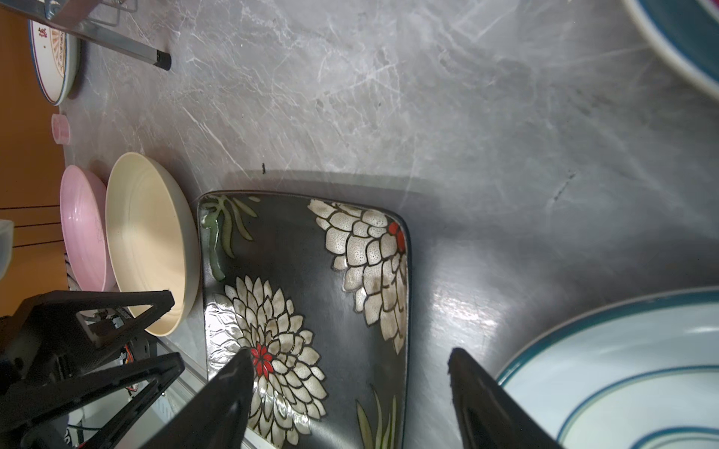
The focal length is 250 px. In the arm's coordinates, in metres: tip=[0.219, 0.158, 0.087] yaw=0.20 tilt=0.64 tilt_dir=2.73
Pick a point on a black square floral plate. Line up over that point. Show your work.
Black square floral plate: at (305, 262)
Spot straight below the gripper: (399, 303)
Offset right in the picture ≈ -0.075 m
Offset up in the picture ≈ 0.009 m
Picture right, in the arm's axes = (cos(yaw), sin(yaw)) = (cos(0.20), sin(0.20)) = (0.980, 0.199)
Picture up, in the arm's axes = (-sin(yaw), cos(yaw)) = (-0.199, 0.980)
Move = offset right * picture right + offset up * picture up = -0.075 * (0.980, 0.199) + 0.009 * (-0.199, 0.980) = (-0.075, -0.006) m
Goal = tip + move = (0.219, 0.158) + (-0.075, -0.006) = (0.144, 0.152) m
Distance to move = sqrt((-0.075)^2 + (-0.006)^2) = 0.075 m
Lined up already (within 0.02 m)? 0.075 >= 0.02, so no
